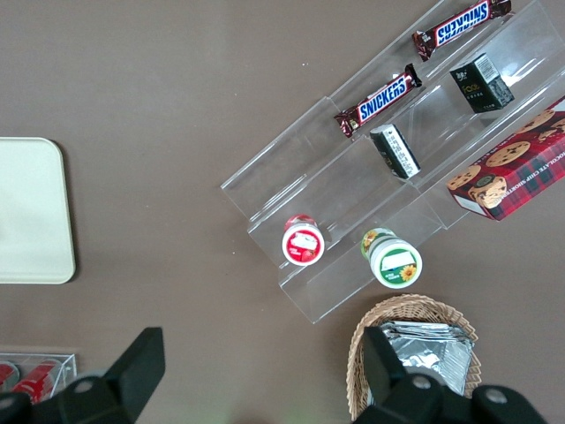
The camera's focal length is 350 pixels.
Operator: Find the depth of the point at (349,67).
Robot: About 55.1 centimeters
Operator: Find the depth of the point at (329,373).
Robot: About 65.3 centimeters
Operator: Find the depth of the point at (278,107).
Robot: About 56.1 centimeters
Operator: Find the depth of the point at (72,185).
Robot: About 58.1 centimeters
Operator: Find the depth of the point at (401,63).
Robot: About 54.8 centimeters
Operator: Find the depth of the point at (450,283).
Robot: About 62.0 centimeters
